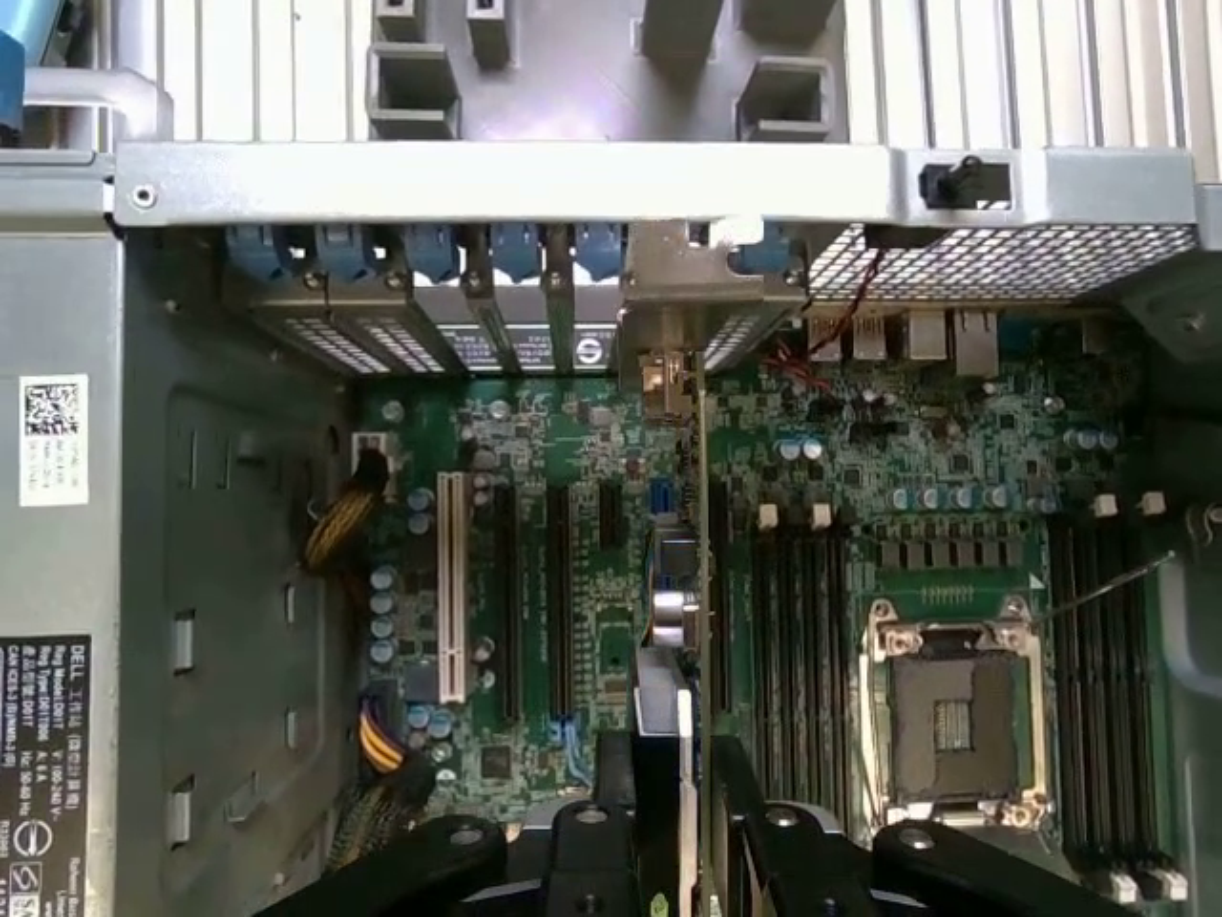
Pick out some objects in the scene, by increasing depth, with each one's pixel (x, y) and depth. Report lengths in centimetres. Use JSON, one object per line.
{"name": "blue plastic clip", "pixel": [262, 253], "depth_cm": 17.5}
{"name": "blue plastic clip", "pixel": [346, 253], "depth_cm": 17.7}
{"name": "blue plastic clip", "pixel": [516, 245], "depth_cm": 17.7}
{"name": "blue plastic clip", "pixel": [430, 251], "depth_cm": 17.8}
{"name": "blue plastic clip", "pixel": [598, 247], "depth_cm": 17.9}
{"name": "blue plastic clip", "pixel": [772, 255], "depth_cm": 18.2}
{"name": "white PCI slot", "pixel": [451, 486], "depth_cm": 28.5}
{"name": "black memory slot", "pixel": [505, 507], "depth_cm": 29.0}
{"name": "black memory slot", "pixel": [610, 493], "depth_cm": 29.2}
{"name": "black memory slot", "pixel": [558, 566], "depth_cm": 29.3}
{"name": "black memory slot", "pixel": [785, 604], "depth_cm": 29.7}
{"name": "green motherboard", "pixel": [934, 497], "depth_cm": 29.7}
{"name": "black memory slot", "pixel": [718, 497], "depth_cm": 29.8}
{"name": "black memory slot", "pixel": [762, 543], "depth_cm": 29.8}
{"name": "black memory slot", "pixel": [837, 560], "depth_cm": 29.9}
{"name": "black memory slot", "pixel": [1068, 665], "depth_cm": 30.0}
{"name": "black memory slot", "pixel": [1138, 665], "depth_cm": 30.0}
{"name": "black memory slot", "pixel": [1087, 562], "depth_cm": 30.2}
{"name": "black memory slot", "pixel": [1116, 646], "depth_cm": 30.2}

